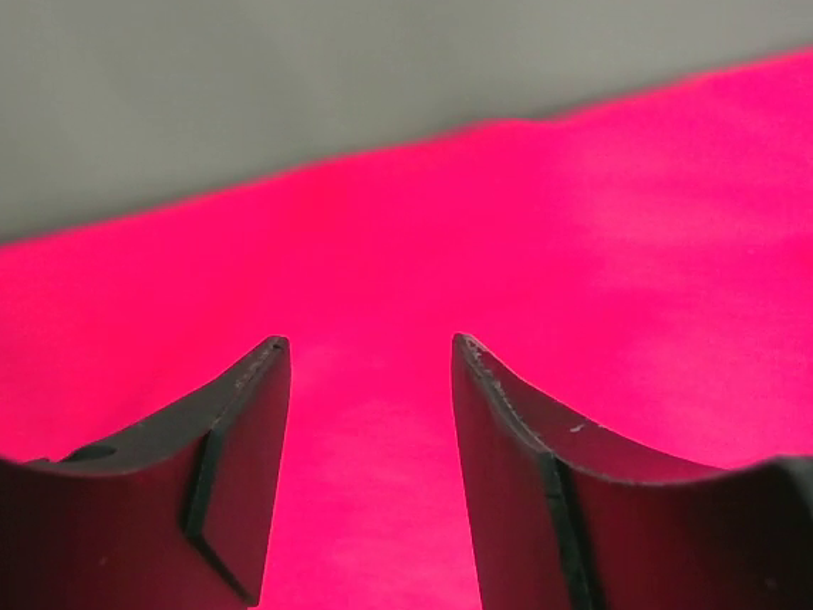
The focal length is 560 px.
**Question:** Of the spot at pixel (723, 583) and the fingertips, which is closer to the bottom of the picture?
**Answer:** the spot at pixel (723, 583)

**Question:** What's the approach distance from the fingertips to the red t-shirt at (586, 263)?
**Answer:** 9.1 cm

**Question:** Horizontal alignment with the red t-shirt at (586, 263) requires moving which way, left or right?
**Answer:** right

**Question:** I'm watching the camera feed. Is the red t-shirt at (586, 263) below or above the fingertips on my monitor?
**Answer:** above

